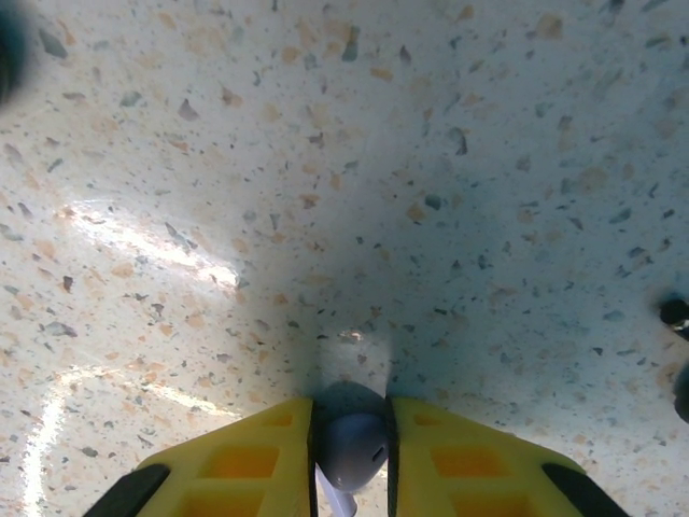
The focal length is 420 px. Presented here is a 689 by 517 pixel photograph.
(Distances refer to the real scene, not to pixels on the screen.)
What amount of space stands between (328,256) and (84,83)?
0.157 ft

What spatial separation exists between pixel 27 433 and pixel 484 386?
0.108 metres

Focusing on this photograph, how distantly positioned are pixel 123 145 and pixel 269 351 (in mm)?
47

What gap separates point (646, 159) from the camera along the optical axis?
6.7cm

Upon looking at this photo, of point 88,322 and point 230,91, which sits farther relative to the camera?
point 88,322

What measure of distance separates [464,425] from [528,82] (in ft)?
0.189

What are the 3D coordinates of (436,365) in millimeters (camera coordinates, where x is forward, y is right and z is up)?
(87, 19, -21)

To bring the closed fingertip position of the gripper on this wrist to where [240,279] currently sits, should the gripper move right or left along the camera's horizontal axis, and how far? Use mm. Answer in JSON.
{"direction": "left", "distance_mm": 21}

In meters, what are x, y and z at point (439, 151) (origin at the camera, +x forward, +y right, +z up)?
(0.068, 0.015, 0.018)

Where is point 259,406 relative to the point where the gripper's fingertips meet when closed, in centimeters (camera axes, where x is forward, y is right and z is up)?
(0.1, -2.1, 0.3)

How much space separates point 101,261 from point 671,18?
0.100 m

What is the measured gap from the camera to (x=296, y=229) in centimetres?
7.5

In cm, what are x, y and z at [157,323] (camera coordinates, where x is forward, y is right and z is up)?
(8.5, -3.8, -1.2)

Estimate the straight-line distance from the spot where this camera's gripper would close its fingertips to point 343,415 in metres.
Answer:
0.002

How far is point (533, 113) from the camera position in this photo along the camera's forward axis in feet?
0.212

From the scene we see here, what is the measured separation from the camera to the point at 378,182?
0.231 ft

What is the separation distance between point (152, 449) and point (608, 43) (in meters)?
0.122

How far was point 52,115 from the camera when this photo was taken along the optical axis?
0.222ft

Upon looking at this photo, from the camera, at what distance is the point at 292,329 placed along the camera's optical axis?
8.4 centimetres

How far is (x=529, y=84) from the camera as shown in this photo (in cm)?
6.3

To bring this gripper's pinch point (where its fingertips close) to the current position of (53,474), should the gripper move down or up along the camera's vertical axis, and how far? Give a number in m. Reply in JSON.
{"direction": "down", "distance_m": 0.020}

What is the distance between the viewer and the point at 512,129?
6.6 cm

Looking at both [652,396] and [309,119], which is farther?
[652,396]

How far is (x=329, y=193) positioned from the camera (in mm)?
72
